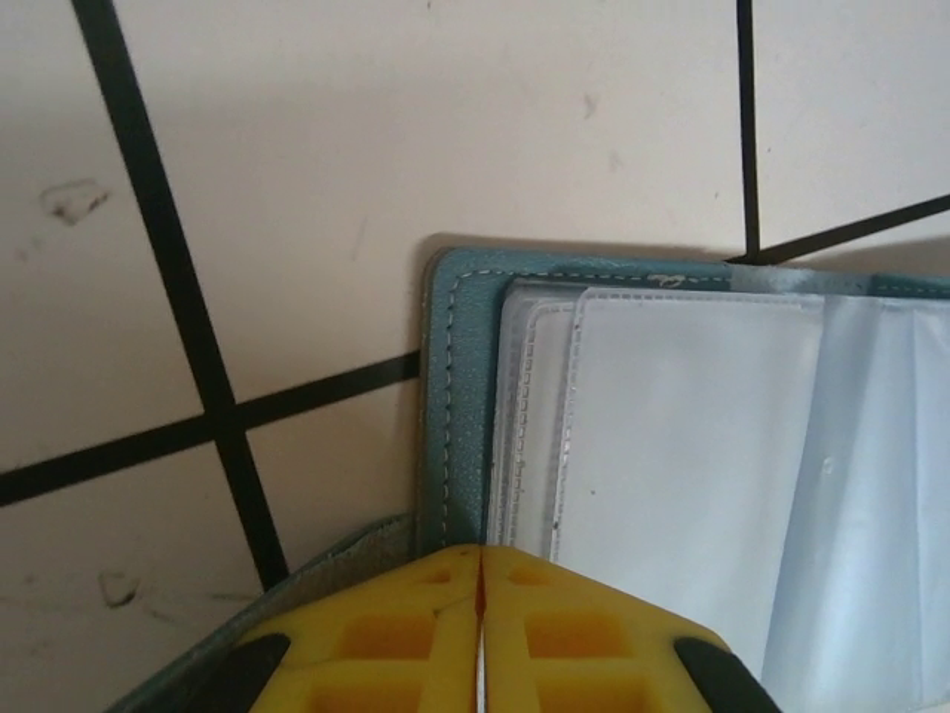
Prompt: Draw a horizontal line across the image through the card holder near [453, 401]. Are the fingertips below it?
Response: Yes.

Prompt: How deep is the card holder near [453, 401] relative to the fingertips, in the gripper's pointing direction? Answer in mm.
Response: 7 millimeters forward.

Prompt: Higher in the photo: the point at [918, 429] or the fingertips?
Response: The point at [918, 429].

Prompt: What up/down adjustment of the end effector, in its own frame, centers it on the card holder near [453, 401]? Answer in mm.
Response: 28 millimeters up.

